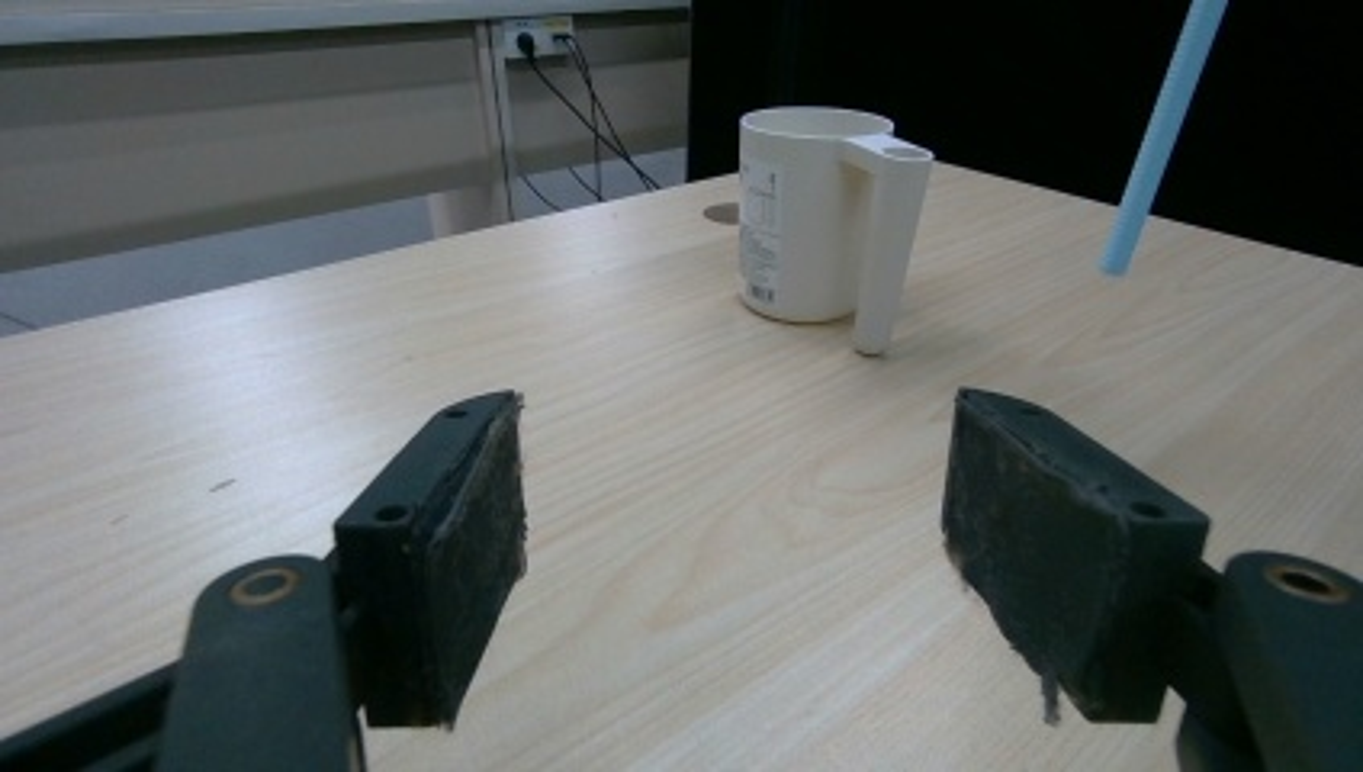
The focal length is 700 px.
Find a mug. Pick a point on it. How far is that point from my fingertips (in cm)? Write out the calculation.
Where the fingertips would meet: at (740, 432), depth ≈ 11.4 cm
Mug: at (818, 210), depth ≈ 33.3 cm
Forward = object depth - fingertip depth = 33.3 - 11.4 = 21.9 cm
Right of the fingertips ≈ 5.6 cm
Down from the fingertips ≈ -9.1 cm
Straight-line distance = √(forward² + right² + down²) = √(21.9² + 5.6² + (-9.1)²) = 24.4 cm
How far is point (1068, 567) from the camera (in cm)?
7.4
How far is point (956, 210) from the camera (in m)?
0.537
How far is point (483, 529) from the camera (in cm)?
8.4
